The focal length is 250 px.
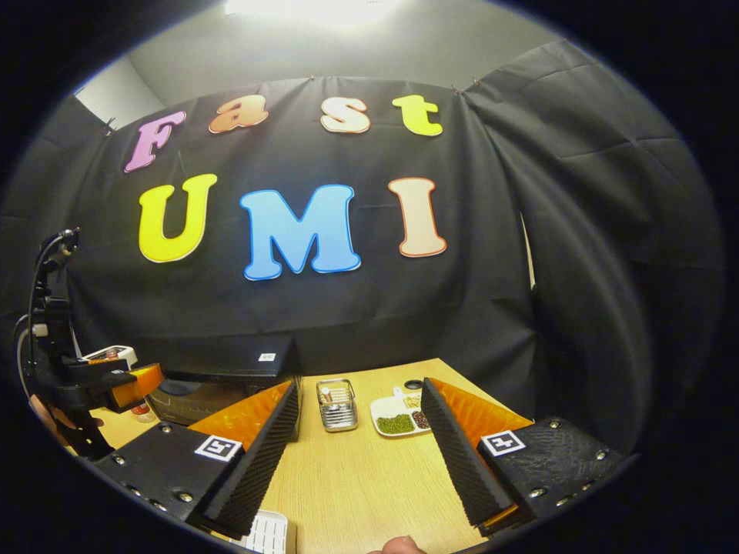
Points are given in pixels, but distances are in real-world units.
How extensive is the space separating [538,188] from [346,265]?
2.389ft

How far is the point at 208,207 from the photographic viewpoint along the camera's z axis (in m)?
0.617

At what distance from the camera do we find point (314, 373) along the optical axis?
670 millimetres

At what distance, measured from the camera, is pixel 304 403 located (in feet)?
1.658

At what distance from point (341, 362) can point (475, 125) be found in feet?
3.838

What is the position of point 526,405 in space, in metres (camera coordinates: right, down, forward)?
(0.615, 0.549, 0.685)

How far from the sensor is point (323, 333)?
2.241ft

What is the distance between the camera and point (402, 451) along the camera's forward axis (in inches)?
12.60

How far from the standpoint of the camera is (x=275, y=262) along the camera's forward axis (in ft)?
2.175

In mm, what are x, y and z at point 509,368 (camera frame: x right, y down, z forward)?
(505, 365, 728)

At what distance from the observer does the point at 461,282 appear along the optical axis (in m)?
0.785

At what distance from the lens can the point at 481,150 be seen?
79.5cm

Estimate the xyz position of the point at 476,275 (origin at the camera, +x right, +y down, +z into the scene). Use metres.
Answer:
(0.358, -0.009, 0.777)

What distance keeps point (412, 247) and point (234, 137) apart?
0.752 m

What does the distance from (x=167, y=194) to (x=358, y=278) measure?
2.376 ft

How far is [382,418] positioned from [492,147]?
1.094m

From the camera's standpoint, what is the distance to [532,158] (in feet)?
2.153

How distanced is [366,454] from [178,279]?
2.369 feet
